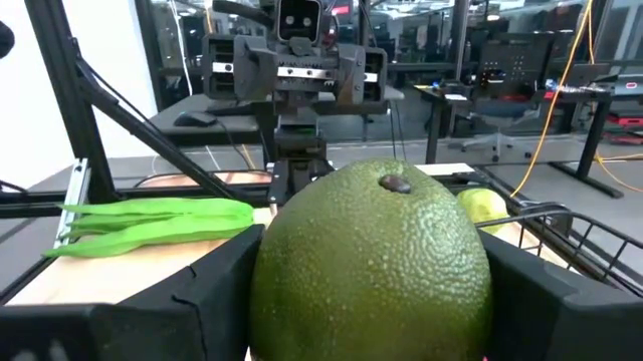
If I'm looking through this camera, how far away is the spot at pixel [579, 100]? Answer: Around 219.6 cm.
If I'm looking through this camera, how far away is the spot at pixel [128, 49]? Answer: Around 302.6 cm.
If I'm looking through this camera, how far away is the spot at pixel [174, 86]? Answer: Around 345.6 cm.
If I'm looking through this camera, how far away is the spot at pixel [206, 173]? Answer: Around 58.0 cm.
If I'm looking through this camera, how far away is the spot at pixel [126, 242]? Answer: Around 45.4 cm.
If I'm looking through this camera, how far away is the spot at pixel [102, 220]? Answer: Around 47.0 cm.
